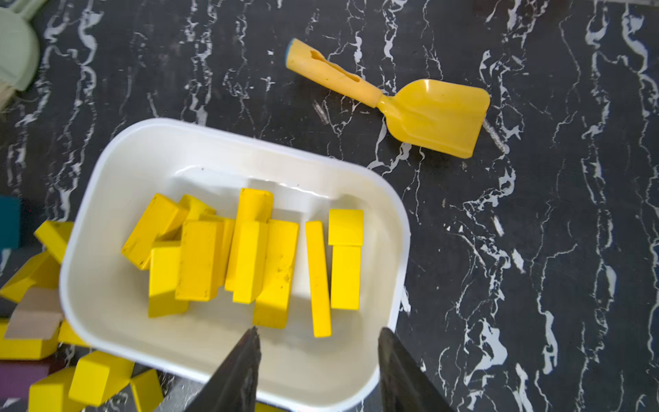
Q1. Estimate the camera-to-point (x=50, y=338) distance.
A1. Close to 208 millimeters.

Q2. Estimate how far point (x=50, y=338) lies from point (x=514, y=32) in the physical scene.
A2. The distance is about 541 millimeters.

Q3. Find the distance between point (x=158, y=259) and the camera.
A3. I'd estimate 191 millimeters.

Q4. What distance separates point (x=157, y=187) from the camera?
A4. Roughly 220 millimeters.

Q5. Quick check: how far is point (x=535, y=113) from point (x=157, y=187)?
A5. Somewhere around 389 millimeters.

